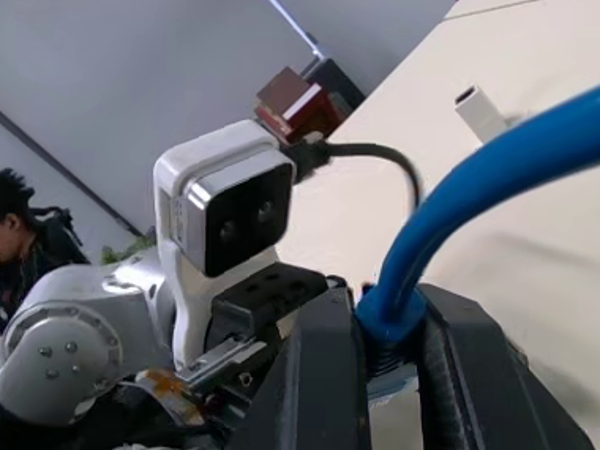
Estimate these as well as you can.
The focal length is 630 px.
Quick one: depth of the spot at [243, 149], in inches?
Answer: 8.6 in
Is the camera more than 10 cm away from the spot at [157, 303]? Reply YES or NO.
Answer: YES
